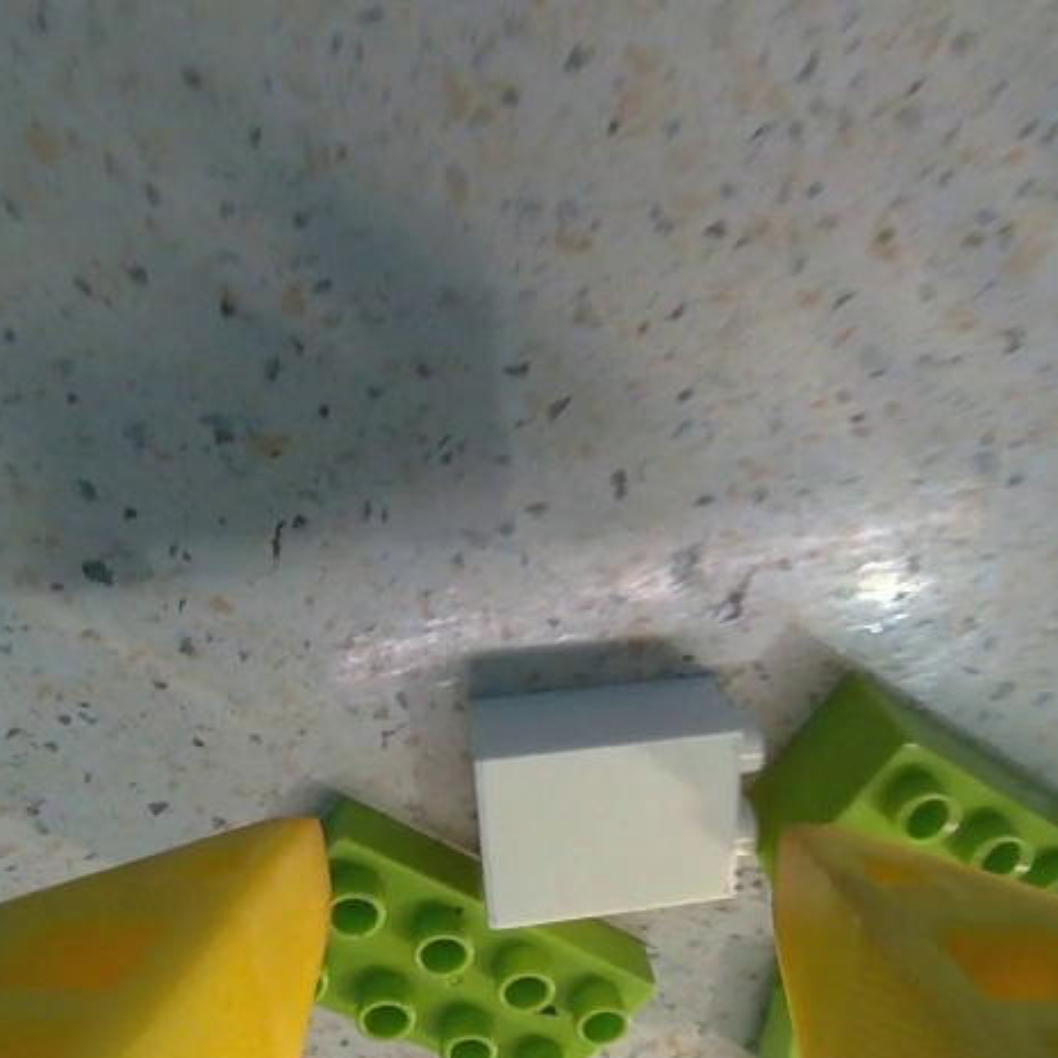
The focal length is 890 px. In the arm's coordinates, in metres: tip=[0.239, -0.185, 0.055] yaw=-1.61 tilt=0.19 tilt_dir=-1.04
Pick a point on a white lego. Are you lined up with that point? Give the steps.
White lego: pixel (610, 806)
Spot straight below the gripper: (504, 666)
Gap right in the image ≈ 0.014 m
Gap up in the image ≈ -0.015 m
Image right, in the arm's axes = (cos(yaw), sin(yaw)) = (cos(-1.61), sin(-1.61)) = (-0.039, -0.999)
Image up, in the arm's axes = (-sin(yaw), cos(yaw)) = (0.999, -0.039)
Move = gap right × image right + gap up × image up = 0.014 × (-0.039, -0.999) + (-0.015) × (0.999, -0.039) = (-0.016, -0.013) m
Target = tip + move = (0.239, -0.185) + (-0.016, -0.013) = (0.223, -0.198) m
Length of the move = √((-0.016)² + (-0.013)²) = 0.021 m
Lined up (within 0.02 m)? 0.021 ≥ 0.02, so no
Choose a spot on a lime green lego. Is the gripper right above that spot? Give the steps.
Lime green lego: pixel (515, 1006)
Spot straight below the gripper: (504, 666)
Gap right in the image ≈ -0.001 m
Gap up in the image ≈ -0.056 m
Image right, in the arm's axes = (cos(yaw), sin(yaw)) = (cos(-1.61), sin(-1.61)) = (-0.039, -0.999)
Image up, in the arm's axes = (-sin(yaw), cos(yaw)) = (0.999, -0.039)
Move = gap right × image right + gap up × image up = -0.001 × (-0.039, -0.999) + (-0.056) × (0.999, -0.039) = (-0.056, 0.003) m
Target = tip + move = (0.239, -0.185) + (-0.056, 0.003) = (0.183, -0.182) m
Length of the move = √((-0.056)² + 0.003²) = 0.056 m
Lined up (within 0.02 m)? 0.056 ≥ 0.02, so no
